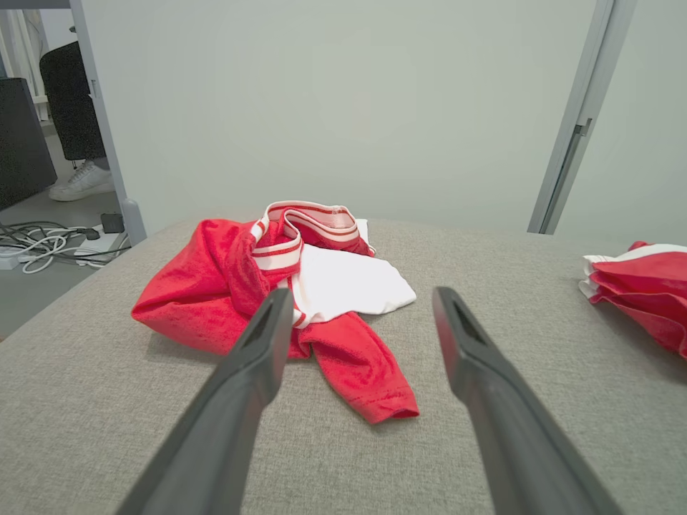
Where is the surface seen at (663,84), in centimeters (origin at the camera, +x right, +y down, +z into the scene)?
(61.4, -33.6, 62.0)

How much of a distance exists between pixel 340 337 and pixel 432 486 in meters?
0.10

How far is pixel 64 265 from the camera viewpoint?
110.5 cm

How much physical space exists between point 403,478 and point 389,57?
0.71 meters

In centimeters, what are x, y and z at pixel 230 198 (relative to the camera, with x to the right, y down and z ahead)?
(-26.3, -13.8, 85.3)

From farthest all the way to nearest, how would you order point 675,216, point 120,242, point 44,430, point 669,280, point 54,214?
point 54,214 > point 120,242 > point 675,216 > point 669,280 > point 44,430

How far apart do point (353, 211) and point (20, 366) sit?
2.121 feet

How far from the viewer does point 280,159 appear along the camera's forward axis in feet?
2.61

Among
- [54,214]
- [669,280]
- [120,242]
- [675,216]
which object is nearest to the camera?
[669,280]

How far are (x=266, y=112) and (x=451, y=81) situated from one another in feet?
1.24

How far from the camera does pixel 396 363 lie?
0.23m

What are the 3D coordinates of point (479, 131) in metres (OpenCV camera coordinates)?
(0.278, -0.257, 0.708)

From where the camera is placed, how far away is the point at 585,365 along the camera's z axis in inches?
9.68

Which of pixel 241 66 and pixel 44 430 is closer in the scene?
pixel 44 430

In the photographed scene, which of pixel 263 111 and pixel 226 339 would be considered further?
pixel 263 111

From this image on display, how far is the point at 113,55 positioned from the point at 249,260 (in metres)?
0.77

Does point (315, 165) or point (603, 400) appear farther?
point (315, 165)

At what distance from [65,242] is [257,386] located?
1.43 meters

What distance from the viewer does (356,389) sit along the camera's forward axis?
0.21 meters

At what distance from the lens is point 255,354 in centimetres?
7.7

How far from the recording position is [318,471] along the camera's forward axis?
187mm

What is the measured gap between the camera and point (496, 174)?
29.10 inches

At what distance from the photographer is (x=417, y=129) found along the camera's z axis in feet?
2.38
